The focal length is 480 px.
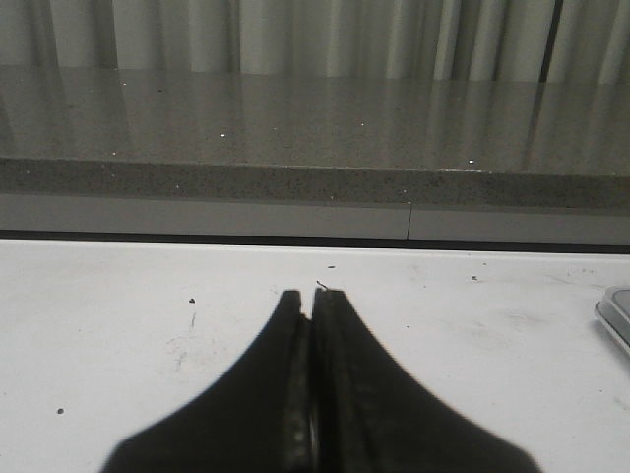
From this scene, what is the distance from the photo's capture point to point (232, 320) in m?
0.422

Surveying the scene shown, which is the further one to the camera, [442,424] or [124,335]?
[124,335]

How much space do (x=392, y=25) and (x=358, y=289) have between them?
0.757m

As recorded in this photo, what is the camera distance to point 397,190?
521 mm

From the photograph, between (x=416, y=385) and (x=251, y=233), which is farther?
(x=251, y=233)

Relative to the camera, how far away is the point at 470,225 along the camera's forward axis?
0.541 meters

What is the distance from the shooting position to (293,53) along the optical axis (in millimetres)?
1126

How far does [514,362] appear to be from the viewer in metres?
0.383

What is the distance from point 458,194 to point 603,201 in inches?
6.09

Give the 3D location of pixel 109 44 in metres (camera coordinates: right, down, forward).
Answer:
(-0.468, -0.385, 1.105)

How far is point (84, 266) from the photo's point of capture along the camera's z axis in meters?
0.497

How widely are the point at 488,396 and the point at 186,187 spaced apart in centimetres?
35.5

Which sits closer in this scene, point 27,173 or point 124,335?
point 124,335

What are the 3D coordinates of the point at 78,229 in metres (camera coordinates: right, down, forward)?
(-0.268, 0.016, 0.550)

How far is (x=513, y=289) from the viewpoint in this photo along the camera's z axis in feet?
1.570

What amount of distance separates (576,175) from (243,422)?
52.9 centimetres

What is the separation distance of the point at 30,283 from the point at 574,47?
1.122m

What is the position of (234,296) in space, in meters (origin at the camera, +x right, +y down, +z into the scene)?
(-0.077, 0.077, 0.457)

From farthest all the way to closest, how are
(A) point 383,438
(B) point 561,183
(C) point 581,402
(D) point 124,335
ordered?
(B) point 561,183 > (D) point 124,335 > (C) point 581,402 > (A) point 383,438

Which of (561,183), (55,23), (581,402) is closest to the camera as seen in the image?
(581,402)

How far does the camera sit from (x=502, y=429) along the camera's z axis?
1.057 ft

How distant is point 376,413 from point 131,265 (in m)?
0.478

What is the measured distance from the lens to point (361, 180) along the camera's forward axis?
51.6 cm
